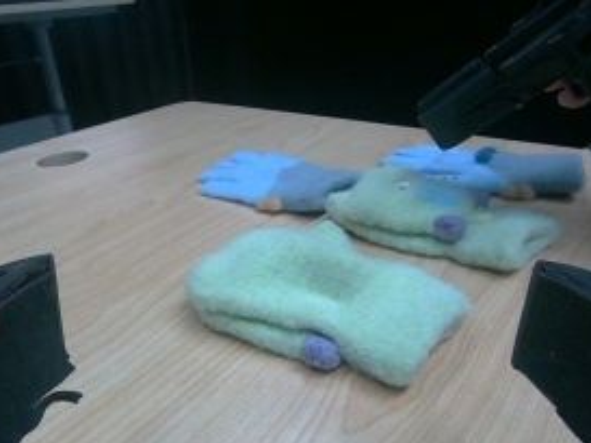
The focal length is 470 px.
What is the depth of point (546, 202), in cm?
31.1
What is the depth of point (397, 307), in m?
0.19
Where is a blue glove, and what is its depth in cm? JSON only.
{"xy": [520, 178], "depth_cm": 31.9}
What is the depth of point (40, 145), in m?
0.52
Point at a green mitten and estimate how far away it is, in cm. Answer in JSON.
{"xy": [323, 303], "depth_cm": 19.4}
